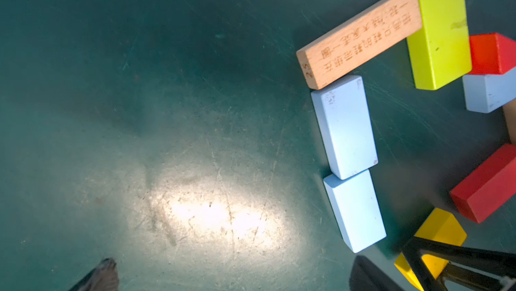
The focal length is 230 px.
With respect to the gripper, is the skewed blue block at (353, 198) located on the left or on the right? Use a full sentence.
Relative to my fingers, the skewed blue block at (353, 198) is on my right.
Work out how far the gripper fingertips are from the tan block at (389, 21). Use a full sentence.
The distance from the fingertips to the tan block at (389, 21) is 14.7 cm.
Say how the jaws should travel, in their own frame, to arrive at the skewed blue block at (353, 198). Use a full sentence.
The TCP reaches the skewed blue block at (353, 198) after a tool-frame translation of 8.4 cm to the right, 3.6 cm down and 6.3 cm forward.
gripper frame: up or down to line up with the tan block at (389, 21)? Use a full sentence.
To aim directly at the tan block at (389, 21), the end effector must shift, in its own frame, up.
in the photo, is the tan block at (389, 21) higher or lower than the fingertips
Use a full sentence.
The tan block at (389, 21) is higher in the photo.
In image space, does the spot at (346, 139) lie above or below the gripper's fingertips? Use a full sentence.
In the frame, the spot at (346, 139) is above the gripper's fingertips.
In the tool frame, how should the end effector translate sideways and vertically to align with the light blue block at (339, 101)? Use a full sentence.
In gripper coordinates, pointing the fingers straight at the light blue block at (339, 101) calls for a shift of 6.5 cm to the right and 3.1 cm up.
